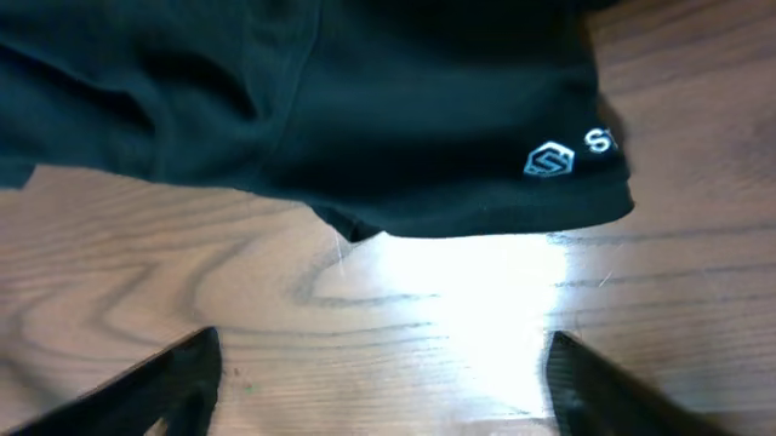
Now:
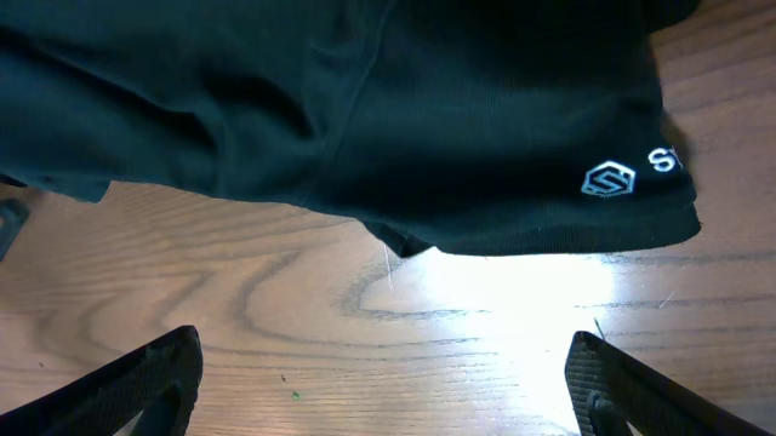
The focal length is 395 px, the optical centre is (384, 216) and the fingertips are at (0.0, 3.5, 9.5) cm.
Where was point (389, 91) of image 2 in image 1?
[332, 72]
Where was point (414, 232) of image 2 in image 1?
[362, 216]
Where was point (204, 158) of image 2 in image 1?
[141, 140]
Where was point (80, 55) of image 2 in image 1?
out of view
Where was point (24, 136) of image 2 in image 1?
out of view
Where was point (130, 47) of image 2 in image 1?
[53, 19]
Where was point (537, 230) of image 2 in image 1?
[483, 211]
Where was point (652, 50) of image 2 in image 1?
[589, 33]
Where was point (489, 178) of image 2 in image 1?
[436, 160]
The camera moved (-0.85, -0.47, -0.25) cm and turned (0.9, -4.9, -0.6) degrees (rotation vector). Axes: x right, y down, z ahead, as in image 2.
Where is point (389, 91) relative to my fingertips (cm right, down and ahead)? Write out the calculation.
Match in image 1: (332, 72)
Lens distortion: small
Without the rotation = (332, 72) rotated by (-0.9, 4.9, 0.6) degrees = (368, 80)
Disparity in x = 368 − 389 = -21 px
Pixels from centre = 368 − 384 = -16 px
Depth = (focal length × move right − pixels from centre × move ahead) / disparity = (395 × (-0.85) − (-16) × (-0.25)) / (-21) = (-335.75 − 4) / (-21) = -339.75 / (-21) = 16.2 cm
Right of the camera = (x − centre x) × depth / focal length = (389 − 384) × 16.2 / 395 = 0.2 cm
Down from the camera = (y − centre y) × depth / focal length = (91 − 216) × 16.2 / 395 = -5.1 cm
Offset = (right, down, depth) − fingertips = (0.2, -5.1, 16.2) − (0.0, 3.5, 9.5) = (0.2, -8.6, 6.7) cm
If I closed now, would that point be between the fingertips? no
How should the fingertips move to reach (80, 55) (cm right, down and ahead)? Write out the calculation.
Match in image 1: out of view, so can't triangulate
Estimated depth ≈ 20.5 cm
Right of the camera ≈ -16.0 cm
Down from the camera ≈ -8.5 cm
Offset = (right, down, depth) − fingertips = (-16.0, -8.5, 20.5) − (0.0, 3.5, 9.5) = (-16.0, -12.0, 11.0) cm
If I closed now, would that point be between the fingertips? no
